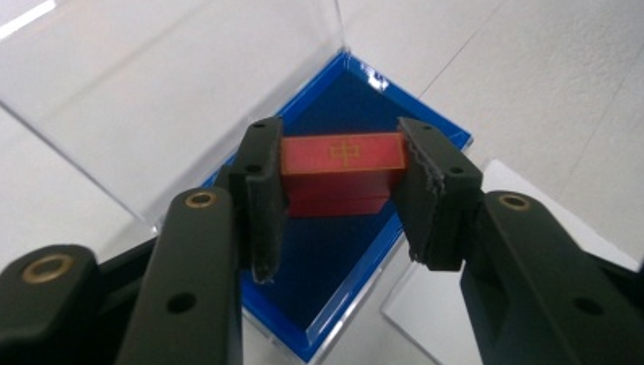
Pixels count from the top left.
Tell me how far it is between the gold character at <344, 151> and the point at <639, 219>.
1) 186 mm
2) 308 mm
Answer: 1) 186 mm
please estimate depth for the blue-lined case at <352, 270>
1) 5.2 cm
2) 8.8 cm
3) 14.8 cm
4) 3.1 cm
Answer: 3) 14.8 cm
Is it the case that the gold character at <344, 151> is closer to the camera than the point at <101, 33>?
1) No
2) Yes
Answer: 2) Yes
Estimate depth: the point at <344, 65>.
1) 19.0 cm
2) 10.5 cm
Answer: 1) 19.0 cm
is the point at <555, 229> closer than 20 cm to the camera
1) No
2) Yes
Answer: 2) Yes
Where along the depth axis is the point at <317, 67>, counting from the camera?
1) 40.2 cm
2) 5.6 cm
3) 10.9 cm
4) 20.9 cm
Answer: 4) 20.9 cm
